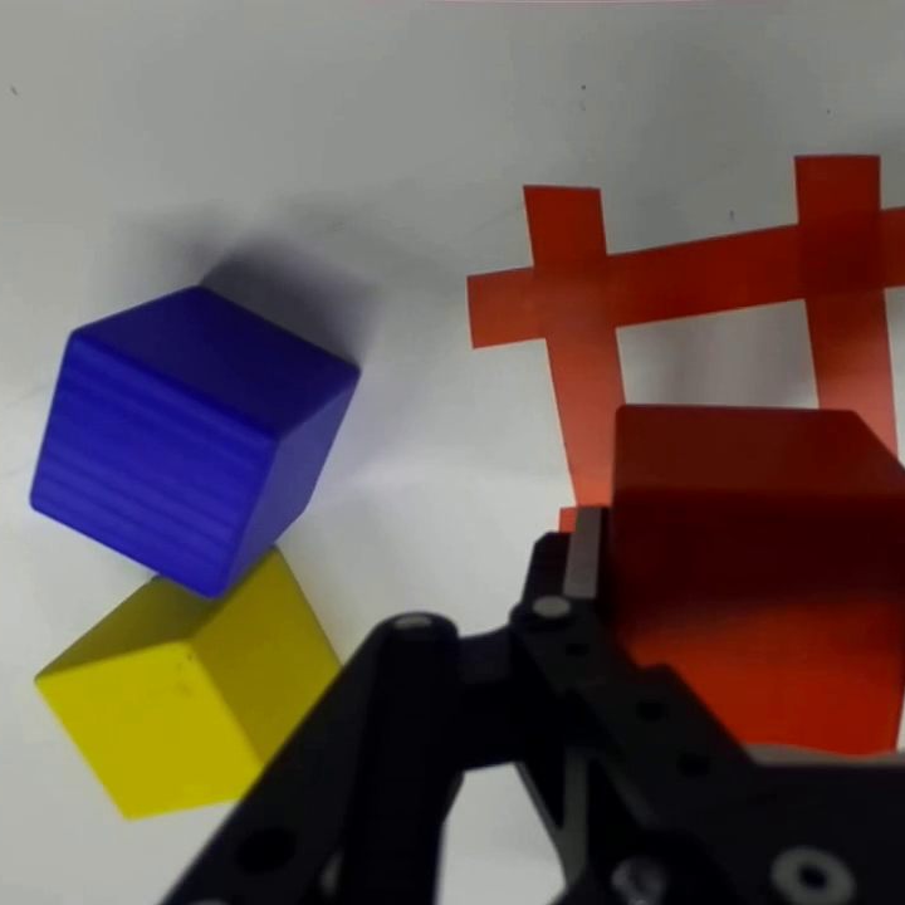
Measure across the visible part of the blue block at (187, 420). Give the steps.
Real size ≈ 6.9 cm
Edges: (119, 554), (246, 308)
Size in the image = sqrt((246 - 119)^2 + (554 - 308)^2) = 277 px
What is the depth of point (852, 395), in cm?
21.4
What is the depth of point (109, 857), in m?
0.322
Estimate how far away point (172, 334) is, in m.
0.202
